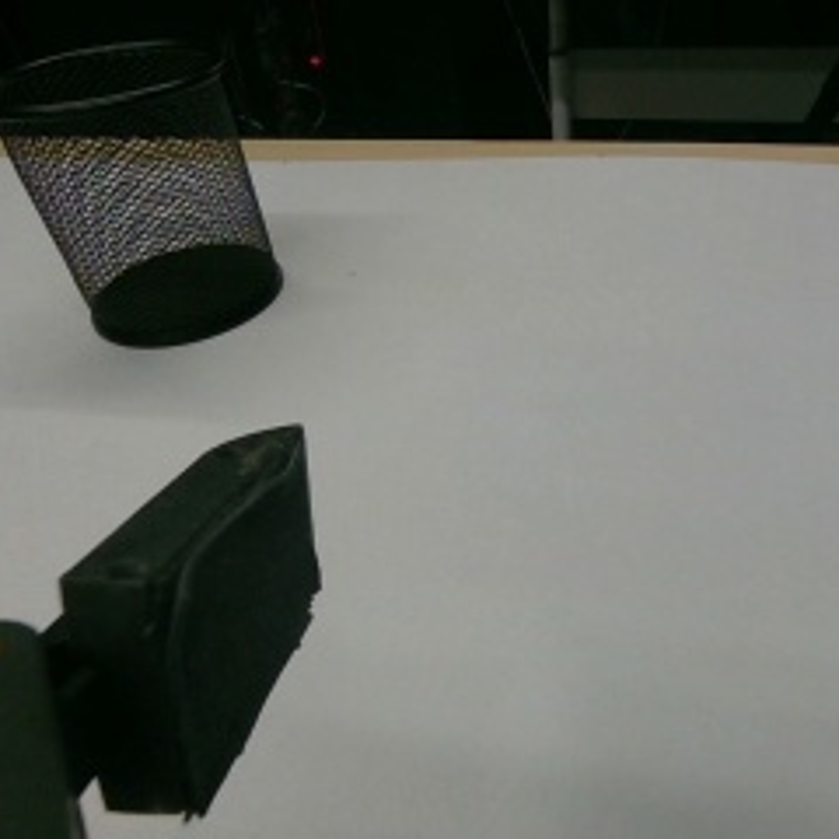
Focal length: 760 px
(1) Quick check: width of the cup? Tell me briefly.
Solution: Around 7.6 cm across.
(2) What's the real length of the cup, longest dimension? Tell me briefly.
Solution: Roughly 12.7 cm at its longest.
